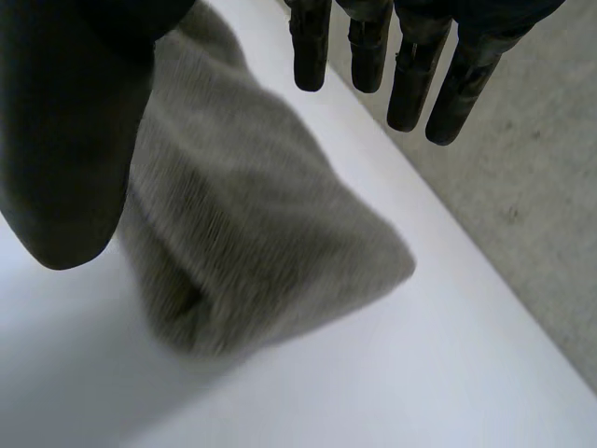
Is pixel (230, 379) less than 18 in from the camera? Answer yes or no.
yes

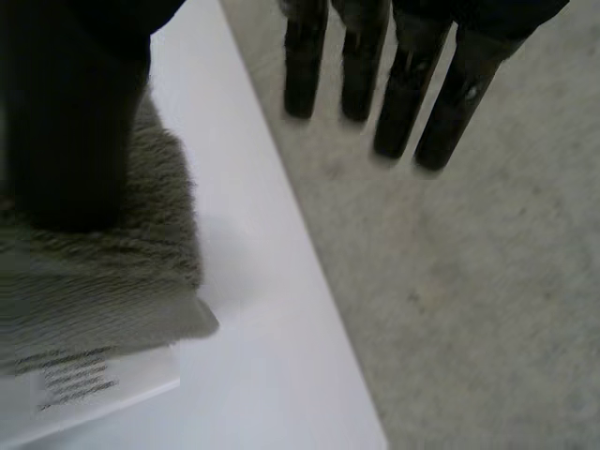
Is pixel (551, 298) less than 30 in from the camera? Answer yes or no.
yes

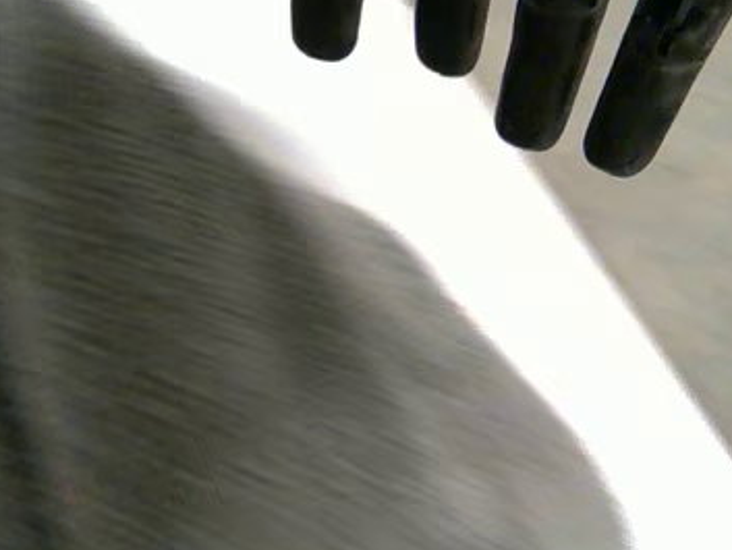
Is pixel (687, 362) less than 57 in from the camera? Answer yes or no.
yes

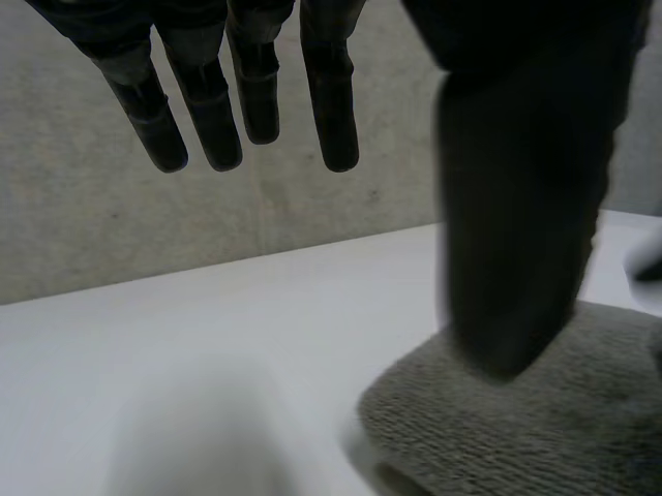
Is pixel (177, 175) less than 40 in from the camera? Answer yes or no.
yes

